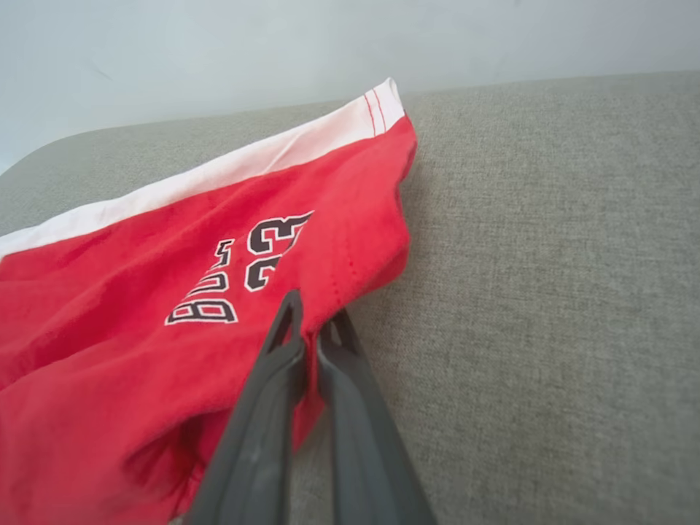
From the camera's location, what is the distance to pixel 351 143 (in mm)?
170

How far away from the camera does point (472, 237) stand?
0.413ft

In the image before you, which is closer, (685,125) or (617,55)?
(685,125)

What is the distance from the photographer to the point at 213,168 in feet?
0.591

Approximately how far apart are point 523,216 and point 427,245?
0.113 ft

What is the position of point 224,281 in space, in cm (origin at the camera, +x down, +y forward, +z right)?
(0.7, 13.7, -4.9)

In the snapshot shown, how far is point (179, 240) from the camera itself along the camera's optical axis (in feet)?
0.510

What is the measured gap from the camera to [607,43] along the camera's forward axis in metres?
0.278

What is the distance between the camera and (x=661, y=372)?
0.091m

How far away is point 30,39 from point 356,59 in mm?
445

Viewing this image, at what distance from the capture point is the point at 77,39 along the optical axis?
40.1 centimetres

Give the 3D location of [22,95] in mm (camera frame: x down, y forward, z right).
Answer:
(-266, 512, -519)

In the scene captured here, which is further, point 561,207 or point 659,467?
point 561,207

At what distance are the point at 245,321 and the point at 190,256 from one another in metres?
0.054

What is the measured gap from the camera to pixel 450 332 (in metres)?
0.106

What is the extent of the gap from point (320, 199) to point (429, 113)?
7.9 centimetres

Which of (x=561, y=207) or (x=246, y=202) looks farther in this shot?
(x=246, y=202)

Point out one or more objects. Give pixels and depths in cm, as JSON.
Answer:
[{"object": "garment", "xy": [76, 327], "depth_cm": 13.9}]
